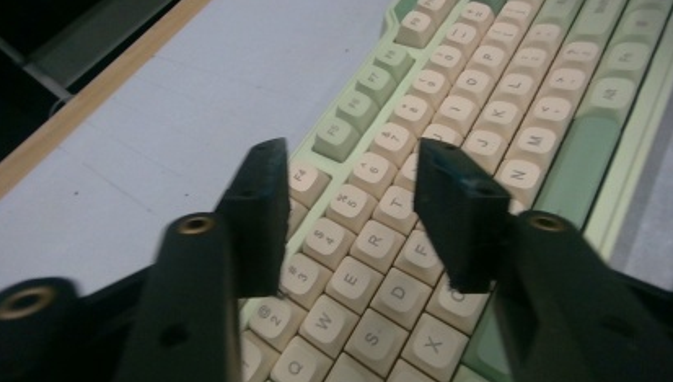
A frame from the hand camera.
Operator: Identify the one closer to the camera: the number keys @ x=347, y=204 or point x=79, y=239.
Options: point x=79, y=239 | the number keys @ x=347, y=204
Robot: the number keys @ x=347, y=204
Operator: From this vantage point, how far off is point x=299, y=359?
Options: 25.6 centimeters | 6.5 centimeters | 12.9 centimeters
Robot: 12.9 centimeters
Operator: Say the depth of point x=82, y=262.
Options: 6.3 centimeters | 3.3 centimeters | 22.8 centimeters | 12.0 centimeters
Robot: 22.8 centimeters
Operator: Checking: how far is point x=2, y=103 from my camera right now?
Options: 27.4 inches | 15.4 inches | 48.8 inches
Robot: 48.8 inches
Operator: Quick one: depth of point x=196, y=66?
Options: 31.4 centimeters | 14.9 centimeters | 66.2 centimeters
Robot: 31.4 centimeters
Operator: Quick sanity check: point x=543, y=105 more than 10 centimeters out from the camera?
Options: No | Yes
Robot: Yes
